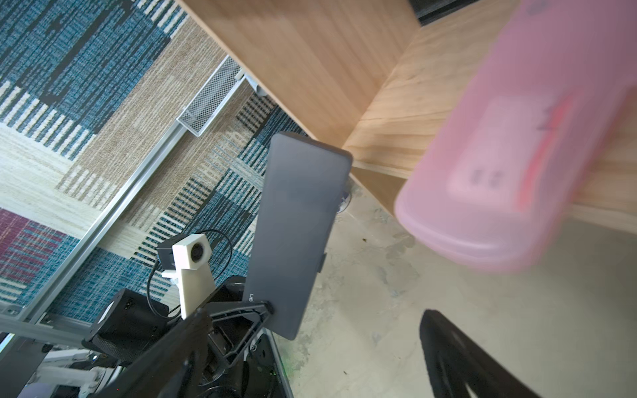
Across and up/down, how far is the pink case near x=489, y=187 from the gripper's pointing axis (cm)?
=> right by 9.0 centimeters, up by 4.0 centimeters
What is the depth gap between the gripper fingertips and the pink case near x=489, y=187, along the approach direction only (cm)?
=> 4.4 centimeters
